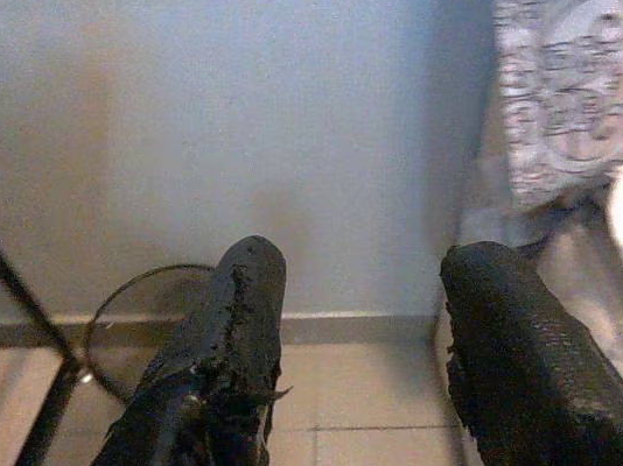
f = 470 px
- camera to pixel 411,303 distance pls
(Unit: meters) A rough figure will do.
- Approx. 0.88 meters
- Checking: how far is pixel 582,354 from my camera right now, in meters? A rough figure will do.
- Approx. 0.06 meters
- Give me the direct distance from pixel 481,437 to pixel 582,29. (Unit: meters) A rough figure will do.
- Approx. 0.36 meters
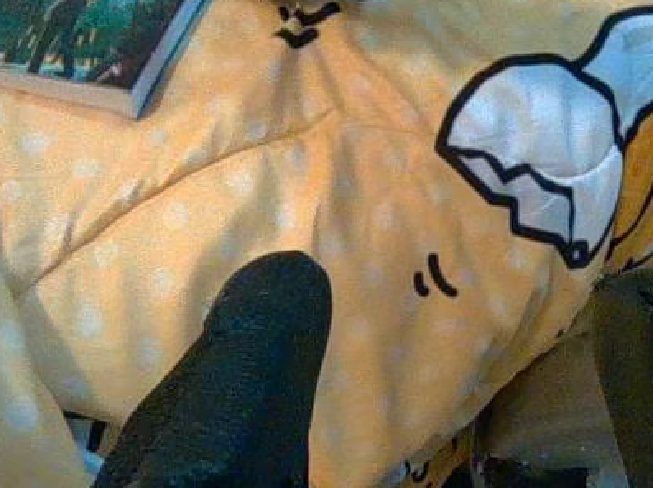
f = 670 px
- camera to pixel 140,383 distance pls
(Unit: meters) A rough figure will do.
- Approx. 0.28 meters
- Checking: how far is pixel 461,398 from my camera right now, in meters? A rough figure will do.
- Approx. 0.36 meters
- Give me the direct distance from pixel 140,383 to pixel 413,344. (Unit: meters) A rough figure will do.
- Approx. 0.13 meters
